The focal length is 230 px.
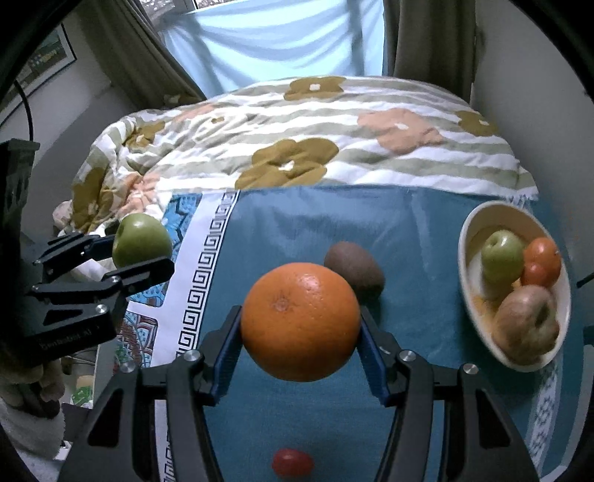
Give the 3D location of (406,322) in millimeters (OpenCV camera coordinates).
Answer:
(101, 64, 187)

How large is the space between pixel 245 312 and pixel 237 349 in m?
0.018

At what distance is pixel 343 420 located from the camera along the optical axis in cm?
15.5

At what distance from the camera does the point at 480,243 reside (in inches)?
7.89

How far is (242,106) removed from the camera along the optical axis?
2.721ft

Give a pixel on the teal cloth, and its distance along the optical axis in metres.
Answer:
(408, 237), 0.229 metres

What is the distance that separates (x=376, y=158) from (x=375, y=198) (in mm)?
379

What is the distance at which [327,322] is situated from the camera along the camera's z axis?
0.083 metres

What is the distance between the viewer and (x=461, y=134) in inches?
22.14

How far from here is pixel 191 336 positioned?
215 mm

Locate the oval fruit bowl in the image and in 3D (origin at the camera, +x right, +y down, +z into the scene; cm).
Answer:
(467,296), at (14.7, 3.8, 15.4)

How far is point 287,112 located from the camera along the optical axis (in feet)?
2.458

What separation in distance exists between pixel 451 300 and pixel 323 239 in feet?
0.497

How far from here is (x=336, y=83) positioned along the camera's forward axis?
0.786 meters

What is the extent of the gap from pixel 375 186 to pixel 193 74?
1537 millimetres

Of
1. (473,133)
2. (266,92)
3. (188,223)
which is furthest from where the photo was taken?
(266,92)

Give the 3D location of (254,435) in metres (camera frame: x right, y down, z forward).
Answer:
(-0.039, 0.167, 0.157)

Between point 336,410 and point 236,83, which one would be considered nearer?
point 336,410

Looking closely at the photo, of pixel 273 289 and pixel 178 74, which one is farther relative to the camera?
pixel 178 74

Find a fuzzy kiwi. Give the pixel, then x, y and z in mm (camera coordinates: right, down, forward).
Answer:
(354, 268), at (48, 13, 186)
